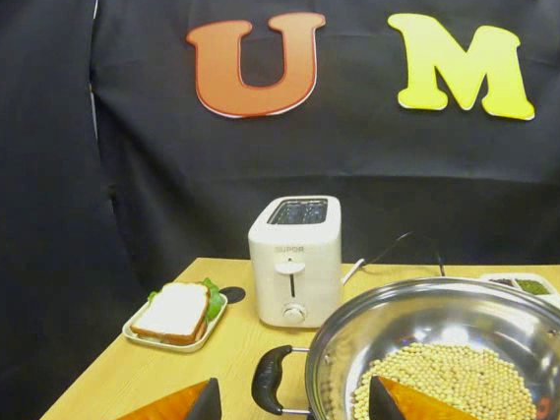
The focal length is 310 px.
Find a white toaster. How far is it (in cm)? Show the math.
Position in the image: (293, 233)
Edges: (252, 263), (340, 260)
Size in pixels = √((340 - 252)² + (263 - 260)²) = 88 px
True size ≈ 11.4 cm
Distance = focal length × true size / size in pixels = 310 × 11.4 / 88 = 40.2 cm
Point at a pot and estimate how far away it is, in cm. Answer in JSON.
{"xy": [443, 309], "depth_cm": 32.7}
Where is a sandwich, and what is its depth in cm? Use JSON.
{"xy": [171, 322], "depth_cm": 39.6}
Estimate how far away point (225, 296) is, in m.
0.527
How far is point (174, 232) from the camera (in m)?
0.714
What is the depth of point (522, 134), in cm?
54.7
